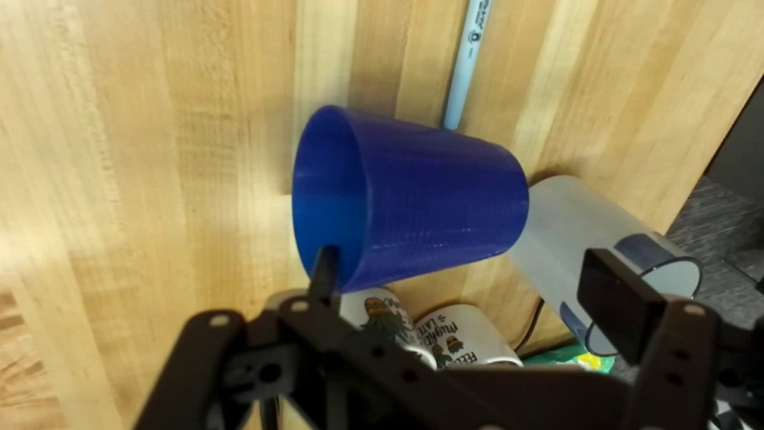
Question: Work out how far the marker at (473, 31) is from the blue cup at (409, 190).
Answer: 9.5 cm

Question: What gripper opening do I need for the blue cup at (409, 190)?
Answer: 6.5 cm

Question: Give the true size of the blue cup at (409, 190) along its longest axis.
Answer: 10.8 cm

